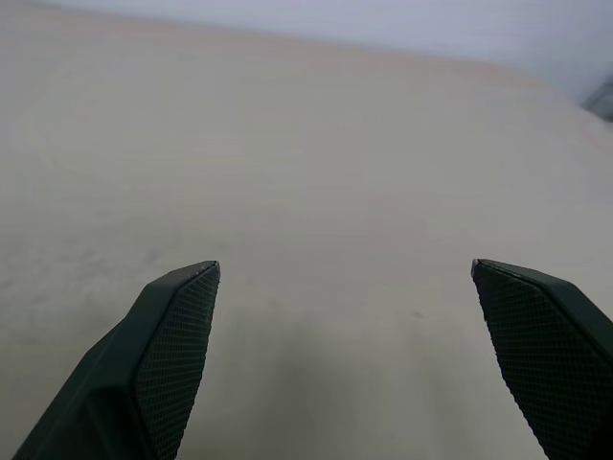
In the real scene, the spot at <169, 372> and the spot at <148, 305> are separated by 0.5 inches, point to point.
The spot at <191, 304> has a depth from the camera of 3.2 inches.
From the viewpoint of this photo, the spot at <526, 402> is 3.1 inches away.
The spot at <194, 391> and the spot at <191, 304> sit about 0.8 inches from each other.
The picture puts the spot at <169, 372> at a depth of 2.7 inches.
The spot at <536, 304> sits 3.0 inches from the camera.
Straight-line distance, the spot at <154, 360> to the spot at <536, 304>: 2.9 inches.
